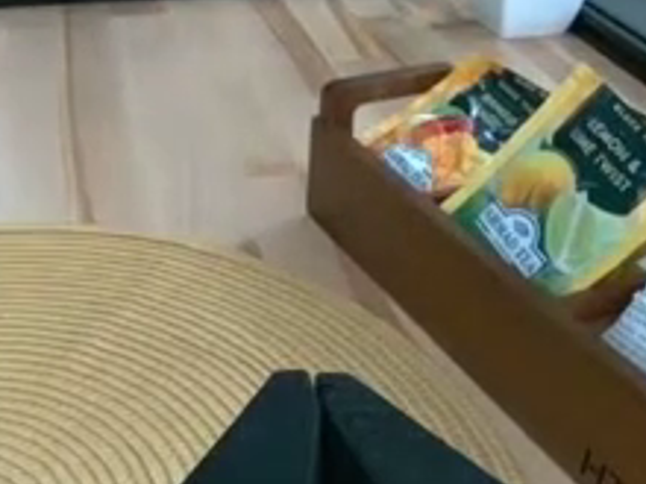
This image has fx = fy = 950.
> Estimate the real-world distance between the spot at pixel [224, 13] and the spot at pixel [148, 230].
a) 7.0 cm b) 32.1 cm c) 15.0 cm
b
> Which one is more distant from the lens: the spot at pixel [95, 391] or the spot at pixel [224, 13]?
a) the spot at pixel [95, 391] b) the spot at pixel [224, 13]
b
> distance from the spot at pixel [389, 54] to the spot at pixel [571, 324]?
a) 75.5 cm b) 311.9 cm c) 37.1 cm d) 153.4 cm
c
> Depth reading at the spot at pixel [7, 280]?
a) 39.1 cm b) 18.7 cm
a
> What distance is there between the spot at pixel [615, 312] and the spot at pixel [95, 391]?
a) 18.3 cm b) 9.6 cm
a
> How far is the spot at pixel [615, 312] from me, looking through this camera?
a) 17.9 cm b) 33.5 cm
b
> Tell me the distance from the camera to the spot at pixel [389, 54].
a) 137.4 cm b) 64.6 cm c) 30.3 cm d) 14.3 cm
b
